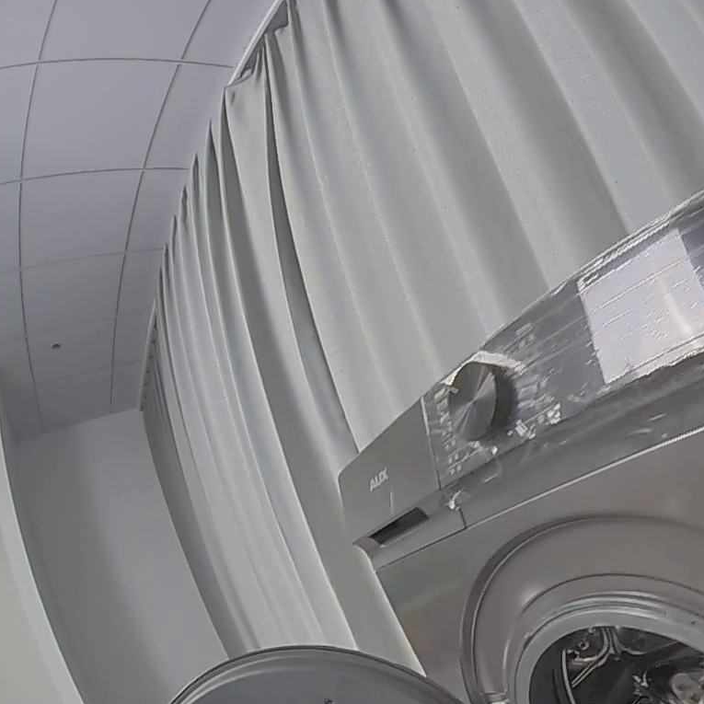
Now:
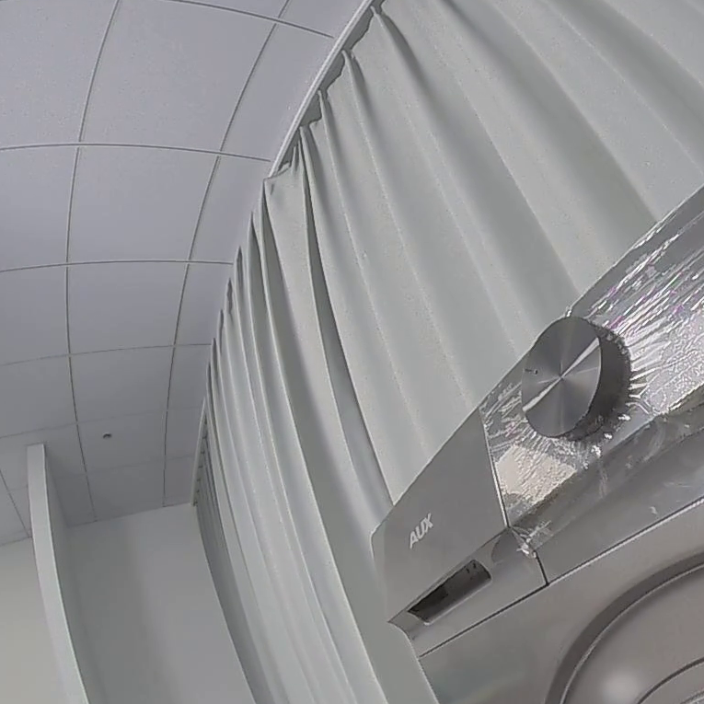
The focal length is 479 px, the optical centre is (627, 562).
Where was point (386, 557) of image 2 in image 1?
[349, 494]
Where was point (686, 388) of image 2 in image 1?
[546, 421]
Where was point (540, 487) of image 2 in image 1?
[461, 466]
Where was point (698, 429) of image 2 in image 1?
[553, 447]
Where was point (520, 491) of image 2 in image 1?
[447, 467]
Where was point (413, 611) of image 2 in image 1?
[373, 537]
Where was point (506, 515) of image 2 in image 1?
[439, 481]
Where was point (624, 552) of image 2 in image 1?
[513, 513]
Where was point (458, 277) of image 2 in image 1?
[416, 211]
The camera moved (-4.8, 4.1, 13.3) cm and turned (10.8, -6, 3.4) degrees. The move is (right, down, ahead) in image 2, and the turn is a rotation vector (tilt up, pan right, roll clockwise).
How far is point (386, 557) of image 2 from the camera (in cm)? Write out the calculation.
Match in image 1: (349, 494)
Lens distortion: too large to triangulate
Depth ≈ 39.0 cm
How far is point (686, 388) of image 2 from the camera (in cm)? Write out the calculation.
Match in image 1: (546, 421)
Lens distortion: small
Without the rotation = (546, 421) rotated by (-10.8, 6, -3.4) degrees = (594, 519)
Shift in y = 519 − 388 = 131 px
Pixels from centre = 519 − 562 = -43 px
Depth = (focal length × move down − pixels from centre × move ahead) / shift = (479 × 4.1 − (-43) × 13.3) / 131 = (1963.9 − (-571.9)) / 131 = 2535.8 / 131 = 19.4 cm
